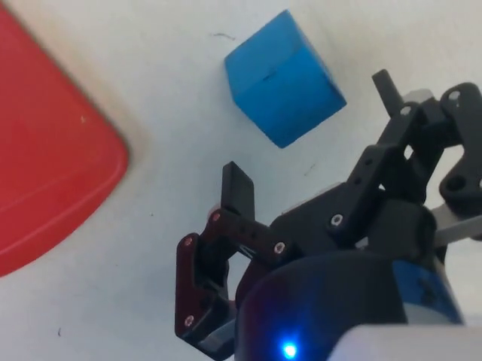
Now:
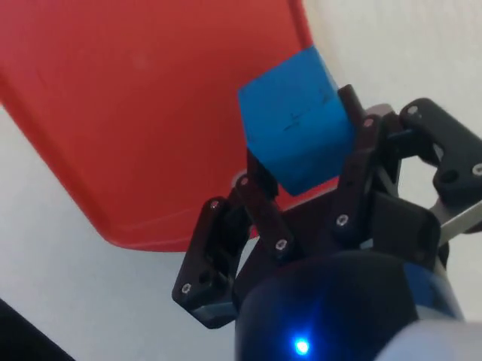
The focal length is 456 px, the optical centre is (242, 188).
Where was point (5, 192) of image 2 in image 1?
out of view
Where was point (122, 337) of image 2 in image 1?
out of view
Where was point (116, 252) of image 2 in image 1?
out of view
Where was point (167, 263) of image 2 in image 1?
out of view
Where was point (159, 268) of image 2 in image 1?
out of view
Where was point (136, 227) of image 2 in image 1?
out of view
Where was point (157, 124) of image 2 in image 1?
out of view
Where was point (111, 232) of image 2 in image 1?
out of view
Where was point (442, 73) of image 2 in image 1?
out of view
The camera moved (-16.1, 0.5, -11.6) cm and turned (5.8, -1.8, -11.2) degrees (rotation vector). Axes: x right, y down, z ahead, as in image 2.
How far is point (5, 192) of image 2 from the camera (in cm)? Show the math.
Match in image 1: out of view, so can't triangulate
Depth by eye ≈ 46.2 cm
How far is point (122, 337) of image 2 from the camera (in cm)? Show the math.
Match in image 1: out of view, so can't triangulate
Depth by eye ≈ 60.5 cm
